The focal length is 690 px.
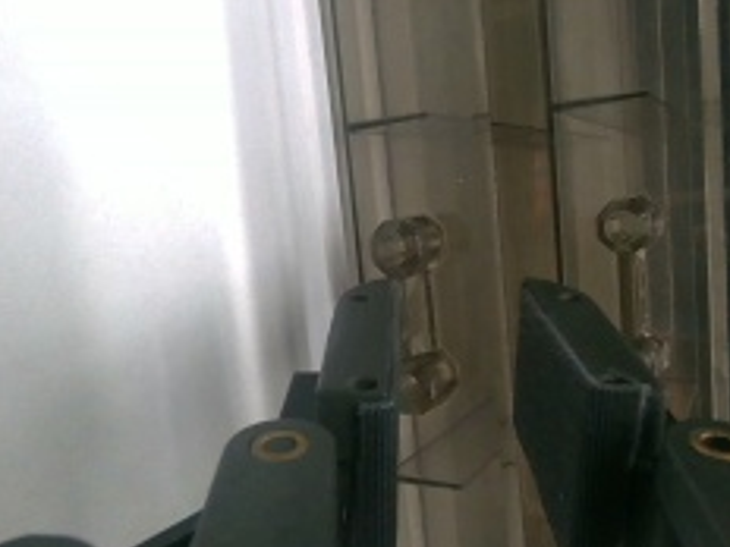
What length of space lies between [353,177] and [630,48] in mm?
52

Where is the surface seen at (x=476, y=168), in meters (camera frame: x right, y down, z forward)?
(0.020, -0.018, 0.120)

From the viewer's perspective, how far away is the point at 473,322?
0.399 feet

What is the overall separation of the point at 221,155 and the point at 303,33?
0.03 m

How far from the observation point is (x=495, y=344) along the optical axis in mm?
121

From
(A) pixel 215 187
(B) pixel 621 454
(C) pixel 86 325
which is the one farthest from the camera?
(A) pixel 215 187

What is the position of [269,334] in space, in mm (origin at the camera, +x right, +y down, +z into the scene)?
(-17, 11, 121)

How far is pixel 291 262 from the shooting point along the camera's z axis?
0.13 meters

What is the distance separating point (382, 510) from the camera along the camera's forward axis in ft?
0.22

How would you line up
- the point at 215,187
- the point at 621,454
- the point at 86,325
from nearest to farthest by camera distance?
the point at 621,454
the point at 86,325
the point at 215,187

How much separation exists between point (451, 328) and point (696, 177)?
48 mm

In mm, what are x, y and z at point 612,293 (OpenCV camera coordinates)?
(42, 4, 116)

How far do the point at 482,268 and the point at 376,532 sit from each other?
2.45 inches

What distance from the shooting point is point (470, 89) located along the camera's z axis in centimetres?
12.0

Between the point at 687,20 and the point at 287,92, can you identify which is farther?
the point at 287,92

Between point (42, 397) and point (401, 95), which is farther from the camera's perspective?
point (401, 95)

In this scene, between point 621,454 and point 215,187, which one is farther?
point 215,187

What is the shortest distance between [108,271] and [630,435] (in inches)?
2.72

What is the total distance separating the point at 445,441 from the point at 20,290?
0.08m

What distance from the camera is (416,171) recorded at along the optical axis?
0.12 metres

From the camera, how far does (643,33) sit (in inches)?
4.24

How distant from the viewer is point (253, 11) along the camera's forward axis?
0.394 ft

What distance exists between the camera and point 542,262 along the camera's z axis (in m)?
0.12
